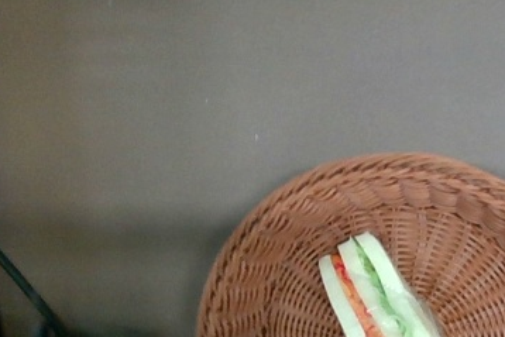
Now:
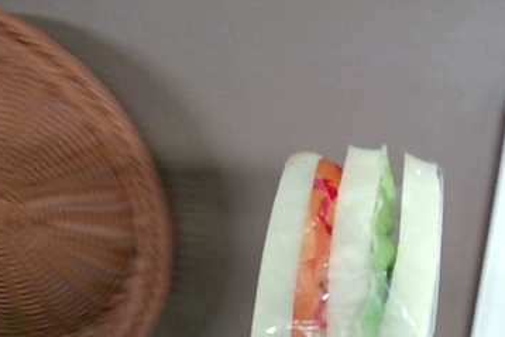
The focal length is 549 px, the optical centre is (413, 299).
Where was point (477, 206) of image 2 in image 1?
out of view
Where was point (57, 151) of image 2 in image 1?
[475, 284]
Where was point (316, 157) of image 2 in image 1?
moved
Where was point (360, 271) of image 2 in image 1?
moved
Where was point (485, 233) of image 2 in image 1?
out of view
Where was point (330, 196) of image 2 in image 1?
moved
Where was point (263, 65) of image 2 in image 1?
out of view
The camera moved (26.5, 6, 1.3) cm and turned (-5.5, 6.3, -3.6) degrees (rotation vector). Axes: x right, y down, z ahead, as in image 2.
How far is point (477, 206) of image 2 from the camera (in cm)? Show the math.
Same point in image 1: out of view, so can't triangulate
Estimated depth: about 44.4 cm
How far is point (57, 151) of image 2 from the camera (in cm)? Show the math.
Same point in image 1: (475, 284)
Lens distortion: small
Without the rotation = (475, 284) rotated by (5.5, -6.3, 3.6) degrees = (417, 233)
Disparity in x = 417 - 57 = 360 px
Pixels from centre = 417 - 413 = 4 px
Depth = (focal length * move right - pixels from centre * move ahead) / disparity = (549 * 26.5 - 4 * 1.3) / 360 = (14548.5 - 5.2) / 360 = 14543.3 / 360 = 40.4 cm
